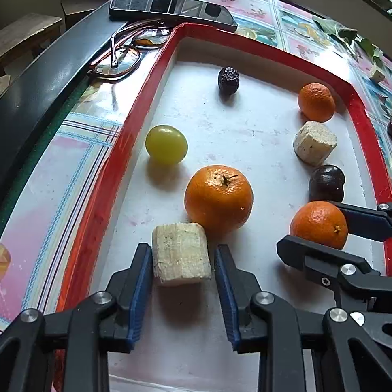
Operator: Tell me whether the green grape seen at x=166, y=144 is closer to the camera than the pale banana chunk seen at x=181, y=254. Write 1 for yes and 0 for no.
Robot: 0
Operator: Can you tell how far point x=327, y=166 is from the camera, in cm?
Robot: 15.9 centimetres
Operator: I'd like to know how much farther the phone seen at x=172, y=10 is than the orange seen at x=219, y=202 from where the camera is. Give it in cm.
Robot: 13.2 centimetres
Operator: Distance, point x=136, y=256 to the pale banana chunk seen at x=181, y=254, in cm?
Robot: 2.0 centimetres
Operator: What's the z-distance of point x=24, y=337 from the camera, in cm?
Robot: 5.3 centimetres
